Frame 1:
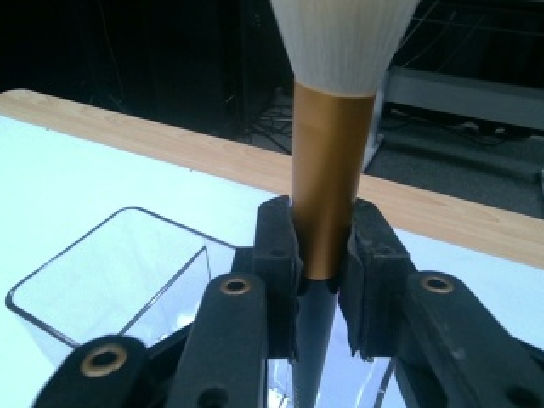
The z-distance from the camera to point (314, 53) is 0.2 feet.
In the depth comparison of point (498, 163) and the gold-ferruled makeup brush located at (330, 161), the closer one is the gold-ferruled makeup brush located at (330, 161).
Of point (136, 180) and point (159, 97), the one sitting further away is point (159, 97).
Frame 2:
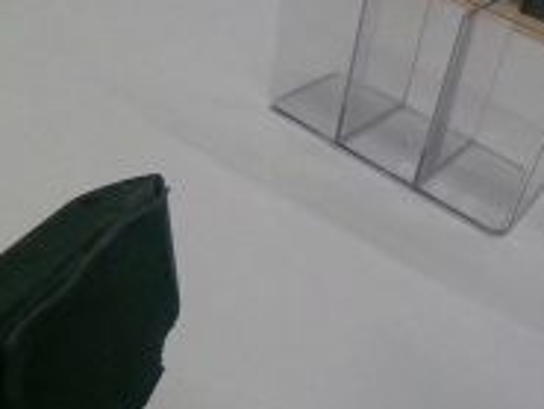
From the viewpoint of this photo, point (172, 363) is 0.6 feet away.
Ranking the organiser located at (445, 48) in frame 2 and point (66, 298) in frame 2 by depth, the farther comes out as the organiser located at (445, 48) in frame 2.
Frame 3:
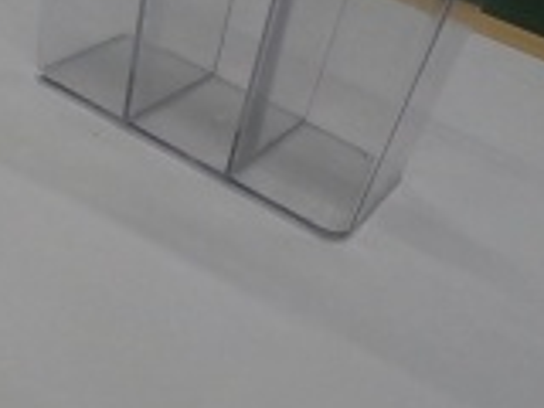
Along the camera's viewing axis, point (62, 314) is 0.6 feet out.
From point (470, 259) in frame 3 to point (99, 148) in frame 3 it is 0.4 feet.
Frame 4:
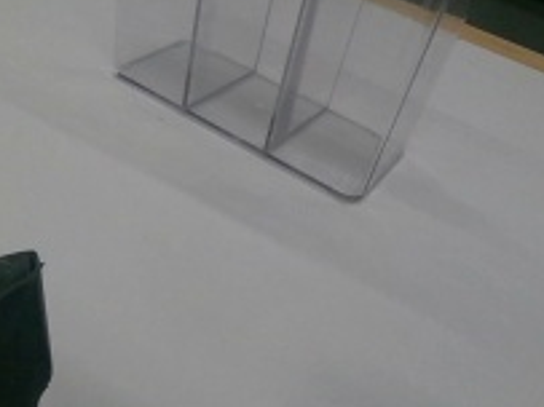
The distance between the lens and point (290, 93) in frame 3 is 0.7 feet.
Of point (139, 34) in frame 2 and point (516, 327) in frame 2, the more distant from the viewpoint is point (139, 34) in frame 2.
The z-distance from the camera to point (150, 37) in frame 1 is 4.7 feet.
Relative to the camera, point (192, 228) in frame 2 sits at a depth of 0.8 feet.
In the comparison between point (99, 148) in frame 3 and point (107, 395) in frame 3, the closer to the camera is point (107, 395) in frame 3.
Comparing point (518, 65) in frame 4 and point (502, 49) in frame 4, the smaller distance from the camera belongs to point (518, 65) in frame 4.
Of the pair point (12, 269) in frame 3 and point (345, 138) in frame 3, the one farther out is point (345, 138) in frame 3.
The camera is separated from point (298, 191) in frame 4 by 0.8 feet.
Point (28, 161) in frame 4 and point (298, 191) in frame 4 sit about 0.3 feet from each other.
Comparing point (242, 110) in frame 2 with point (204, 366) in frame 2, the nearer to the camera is point (204, 366) in frame 2.
